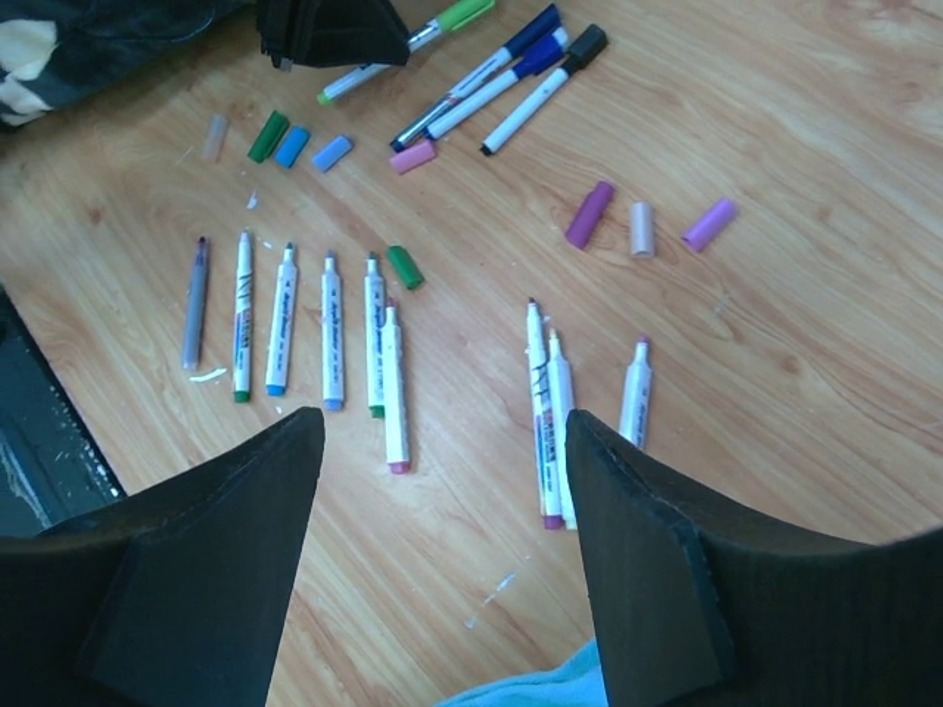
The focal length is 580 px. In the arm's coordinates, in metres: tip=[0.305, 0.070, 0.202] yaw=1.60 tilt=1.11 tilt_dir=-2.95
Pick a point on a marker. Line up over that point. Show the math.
Marker: pixel (591, 43)
Going straight down, the gripper lands at: (561, 454)
Gap right in the picture ≈ 0.032 m
Gap up in the picture ≈ 0.250 m
Picture right, in the arm's axes = (cos(yaw), sin(yaw)) = (cos(1.60), sin(1.60)) = (-0.029, 1.000)
Picture up, in the arm's axes = (-sin(yaw), cos(yaw)) = (-1.000, -0.029)
Move = gap right × picture right + gap up × picture up = 0.032 × (-0.029, 1.000) + 0.250 × (-1.000, -0.029) = (-0.251, 0.025) m
Goal = tip + move = (0.305, 0.070) + (-0.251, 0.025) = (0.054, 0.095) m
Distance to move = √((-0.251)² + 0.025²) = 0.252 m
Lined up before moving (within 0.02 m)? 0.252 ≥ 0.02, so no
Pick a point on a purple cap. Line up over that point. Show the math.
Purple cap: pixel (597, 199)
Going straight down, the gripper lands at: (561, 454)
Gap right in the picture ≈ 0.029 m
Gap up in the picture ≈ 0.146 m
Picture right, in the arm's axes = (cos(yaw), sin(yaw)) = (cos(1.60), sin(1.60)) = (-0.029, 1.000)
Picture up, in the arm's axes = (-sin(yaw), cos(yaw)) = (-1.000, -0.029)
Move = gap right × picture right + gap up × picture up = 0.029 × (-0.029, 1.000) + 0.146 × (-1.000, -0.029) = (-0.147, 0.025) m
Goal = tip + move = (0.305, 0.070) + (-0.147, 0.025) = (0.158, 0.095) m
Distance to move = √((-0.147)² + 0.025²) = 0.149 m
Lined up before moving (within 0.02 m)? 0.149 ≥ 0.02, so no
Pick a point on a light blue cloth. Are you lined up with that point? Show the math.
Light blue cloth: pixel (570, 685)
Going straight down, the gripper lands at: (561, 454)
Gap right in the picture ≈ 0.006 m
Gap up in the picture ≈ -0.111 m
Picture right, in the arm's axes = (cos(yaw), sin(yaw)) = (cos(1.60), sin(1.60)) = (-0.029, 1.000)
Picture up, in the arm's axes = (-sin(yaw), cos(yaw)) = (-1.000, -0.029)
Move = gap right × picture right + gap up × picture up = 0.006 × (-0.029, 1.000) + (-0.111) × (-1.000, -0.029) = (0.111, 0.009) m
Goal = tip + move = (0.305, 0.070) + (0.111, 0.009) = (0.416, 0.079) m
Distance to move = √(0.111² + 0.009²) = 0.111 m
Lined up (within 0.02 m)? 0.111 ≥ 0.02, so no
